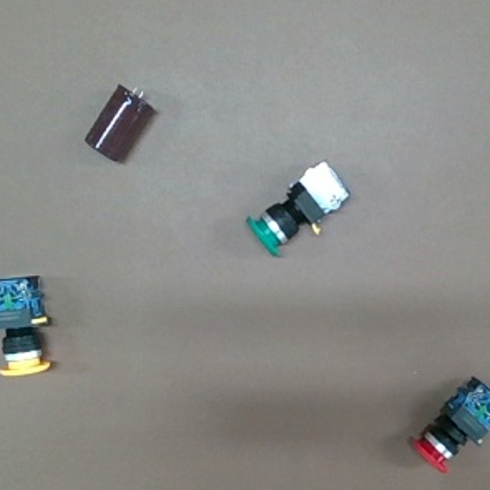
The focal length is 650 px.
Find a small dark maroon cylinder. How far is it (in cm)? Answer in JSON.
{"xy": [123, 118], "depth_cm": 48.2}
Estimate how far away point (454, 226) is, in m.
0.523
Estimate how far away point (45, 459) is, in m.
0.557
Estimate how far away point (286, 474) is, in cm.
56.0
